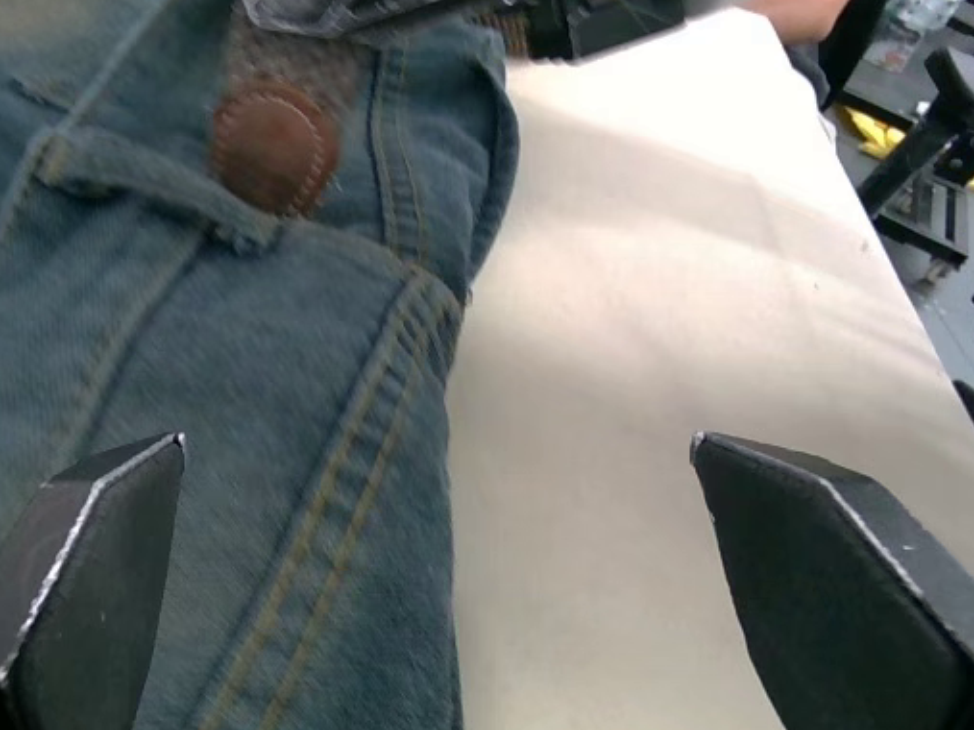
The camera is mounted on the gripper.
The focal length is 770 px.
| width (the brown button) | 3.2 centimetres |
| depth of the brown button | 19.1 centimetres |
